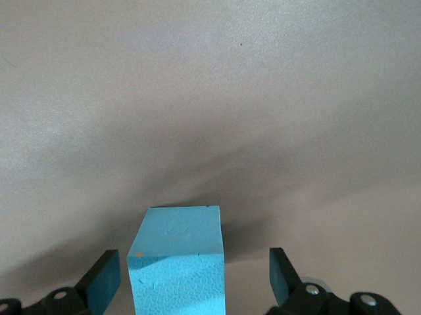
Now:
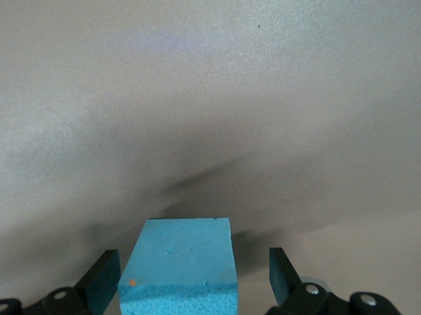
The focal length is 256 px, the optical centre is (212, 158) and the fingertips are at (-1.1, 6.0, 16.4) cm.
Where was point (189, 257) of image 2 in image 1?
[185, 236]
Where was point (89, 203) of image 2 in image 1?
[99, 194]
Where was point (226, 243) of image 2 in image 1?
[216, 225]
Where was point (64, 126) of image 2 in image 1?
[78, 129]
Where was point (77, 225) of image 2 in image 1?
[89, 213]
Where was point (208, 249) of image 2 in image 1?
[200, 229]
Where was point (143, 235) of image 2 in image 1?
[146, 220]
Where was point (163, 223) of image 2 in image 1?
[163, 210]
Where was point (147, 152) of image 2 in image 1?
[148, 150]
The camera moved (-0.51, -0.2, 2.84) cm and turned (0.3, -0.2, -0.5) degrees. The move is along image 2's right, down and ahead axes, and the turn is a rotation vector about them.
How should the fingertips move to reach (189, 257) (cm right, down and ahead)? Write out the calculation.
In image 1: (185, 236)
Lens distortion: small
Without the rotation = (185, 236) rotated by (-0.3, 0.2, 0.5) degrees = (185, 237)
Parallax in y = 237 − 257 = -20 px
Pixels from centre = 237 − 158 = 79 px
Depth = (focal length × move down − pixels from centre × move ahead) ÷ parallax = (256 × (-0.2) − 79 × 2.84) ÷ (-20) = (-51.2 − 224.36) ÷ (-20) = -275.56 ÷ (-20) = 13.8 cm
Right of the camera = (x − centre x) × depth ÷ focal length = (189 − 212) × 13.8 ÷ 256 = -1.2 cm
Down from the camera = (y − centre y) × depth ÷ focal length = (257 − 158) × 13.8 ÷ 256 = 5.3 cm
Offset = (right, down, depth) − fingertips = (-1.2, 5.3, 13.8) − (-1.1, 6.0, 16.4) = (-0.1, -0.7, -2.6) cm
If I closed now, would that point be between the fingertips? yes
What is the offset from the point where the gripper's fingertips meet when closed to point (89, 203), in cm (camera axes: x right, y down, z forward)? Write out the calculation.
In image 1: (99, 194)
Lens distortion: small
Without the rotation = (99, 194) rotated by (-0.3, 0.2, 0.5) degrees = (100, 194)
Parallax in x = 100 − 89 = 11 px
Pixels from centre = 100 − 212 = -112 px
Depth = (focal length × move right − pixels from centre × move ahead) ÷ parallax = (256 × (-0.51) − (-112) × 2.84) ÷ 11 = (-130.56 − (-318.08)) ÷ 11 = 187.52 ÷ 11 = 17.0 cm
Right of the camera = (x − centre x) × depth ÷ focal length = (89 − 212) × 17.0 ÷ 256 = -8.2 cm
Down from the camera = (y − centre y) × depth ÷ focal length = (203 − 158) × 17.0 ÷ 256 = 3.0 cm
Offset = (right, down, depth) − fingertips = (-8.2, 3.0, 17.0) − (-1.1, 6.0, 16.4) = (-7.1, -3.0, 0.6) cm
If I closed now, would that point be between the fingertips? no
